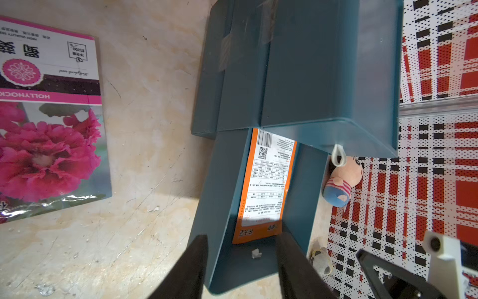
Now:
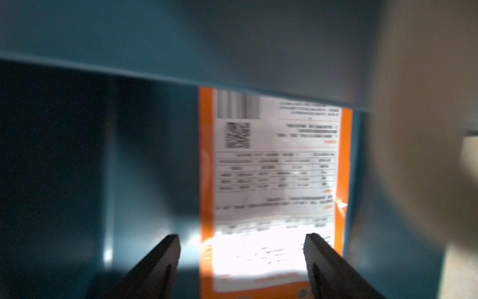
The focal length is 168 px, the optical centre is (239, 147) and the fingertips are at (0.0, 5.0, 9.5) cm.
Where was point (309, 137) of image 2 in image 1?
[282, 158]
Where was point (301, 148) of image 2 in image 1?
[279, 162]
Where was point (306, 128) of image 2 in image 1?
[282, 154]
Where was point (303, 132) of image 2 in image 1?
[281, 156]
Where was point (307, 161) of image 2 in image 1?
[280, 168]
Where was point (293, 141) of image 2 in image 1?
[278, 159]
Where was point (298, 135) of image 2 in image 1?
[280, 156]
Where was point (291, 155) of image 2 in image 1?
[276, 164]
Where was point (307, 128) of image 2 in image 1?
[282, 154]
